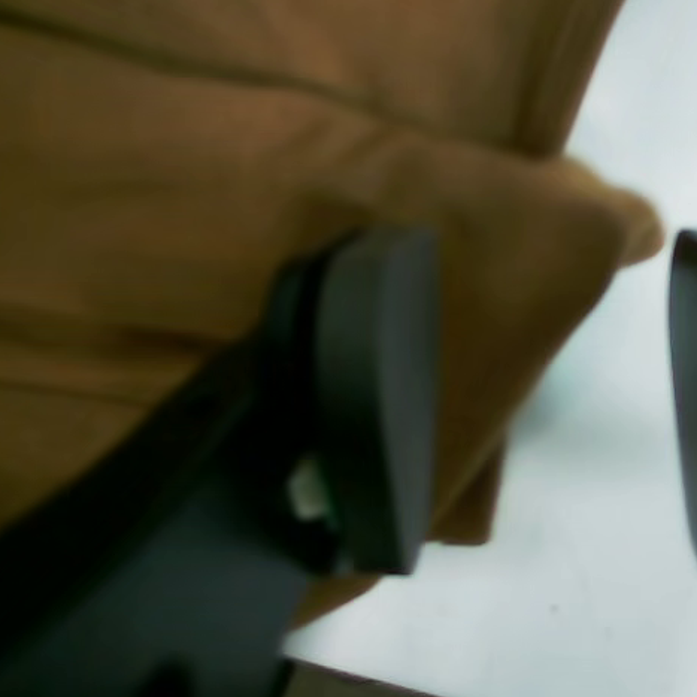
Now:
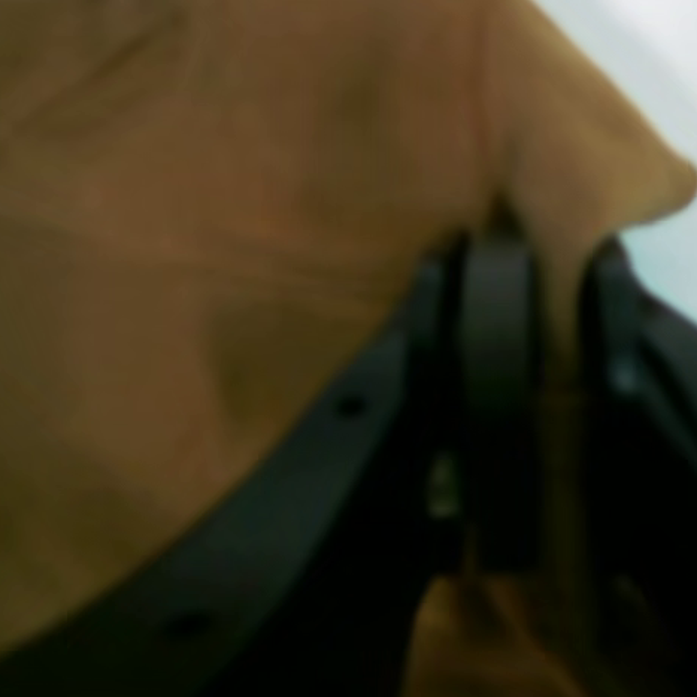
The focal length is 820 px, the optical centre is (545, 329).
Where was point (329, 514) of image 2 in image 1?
on the gripper
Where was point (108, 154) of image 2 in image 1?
out of view
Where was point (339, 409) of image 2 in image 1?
on the gripper
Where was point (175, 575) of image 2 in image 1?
on the gripper
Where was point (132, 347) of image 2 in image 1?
out of view
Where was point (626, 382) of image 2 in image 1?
on the gripper
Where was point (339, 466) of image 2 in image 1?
on the gripper
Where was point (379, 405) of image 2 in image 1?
on the gripper
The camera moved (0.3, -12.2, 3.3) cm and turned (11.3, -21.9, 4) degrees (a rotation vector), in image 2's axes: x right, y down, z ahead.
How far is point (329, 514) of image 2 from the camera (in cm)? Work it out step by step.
Same point in image 1: it moves with the camera, so can't triangulate
Depth by eye ≈ 7.0 cm
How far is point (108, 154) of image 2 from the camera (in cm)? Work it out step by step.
Same point in image 1: out of view, so can't triangulate
Depth by eye ≈ 13.6 cm
